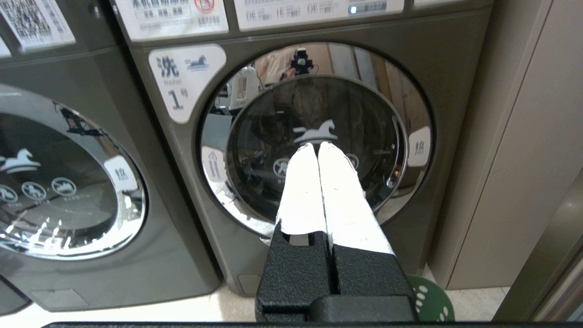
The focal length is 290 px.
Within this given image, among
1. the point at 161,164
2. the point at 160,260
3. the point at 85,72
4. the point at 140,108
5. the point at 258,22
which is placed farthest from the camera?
the point at 160,260

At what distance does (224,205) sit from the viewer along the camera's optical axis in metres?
0.76

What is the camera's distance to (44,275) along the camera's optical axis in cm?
93.1

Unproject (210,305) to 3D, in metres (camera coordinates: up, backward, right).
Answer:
(-0.491, -1.030, -0.283)

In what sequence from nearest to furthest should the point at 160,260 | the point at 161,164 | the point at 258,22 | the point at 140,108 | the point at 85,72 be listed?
the point at 258,22, the point at 85,72, the point at 140,108, the point at 161,164, the point at 160,260

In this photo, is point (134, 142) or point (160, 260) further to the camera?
point (160, 260)

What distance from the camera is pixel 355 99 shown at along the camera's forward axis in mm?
608

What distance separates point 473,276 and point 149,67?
105.0 cm

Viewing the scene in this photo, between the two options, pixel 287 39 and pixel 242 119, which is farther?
pixel 242 119

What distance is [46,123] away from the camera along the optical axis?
0.65 m

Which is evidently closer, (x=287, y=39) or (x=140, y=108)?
(x=287, y=39)

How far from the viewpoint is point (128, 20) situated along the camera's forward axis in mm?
520

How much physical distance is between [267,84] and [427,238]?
651 mm

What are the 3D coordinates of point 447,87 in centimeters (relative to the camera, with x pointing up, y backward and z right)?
(15.7, -60.1, 31.6)

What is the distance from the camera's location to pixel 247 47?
531 mm

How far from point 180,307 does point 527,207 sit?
3.632 ft

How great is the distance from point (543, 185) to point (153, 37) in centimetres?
91.4

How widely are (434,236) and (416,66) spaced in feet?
1.92

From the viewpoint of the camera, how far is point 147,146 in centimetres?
70.7

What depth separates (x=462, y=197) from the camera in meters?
0.78

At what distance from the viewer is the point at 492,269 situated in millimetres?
882

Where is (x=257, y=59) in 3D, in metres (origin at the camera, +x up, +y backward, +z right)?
(0.193, -0.547, -0.064)

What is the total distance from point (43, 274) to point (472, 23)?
1.32 meters
